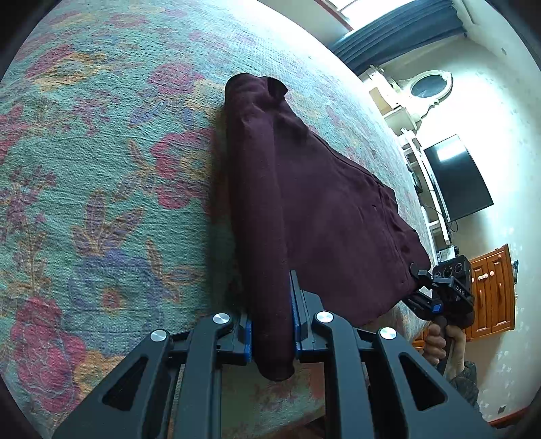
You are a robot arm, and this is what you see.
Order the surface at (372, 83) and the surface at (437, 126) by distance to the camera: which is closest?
the surface at (437, 126)

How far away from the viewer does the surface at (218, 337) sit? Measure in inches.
approximately 2.7 in

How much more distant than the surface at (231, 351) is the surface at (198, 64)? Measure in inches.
approximately 3.3 in

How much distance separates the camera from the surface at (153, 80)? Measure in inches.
approximately 4.3 in

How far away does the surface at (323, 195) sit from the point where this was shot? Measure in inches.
approximately 7.4 in

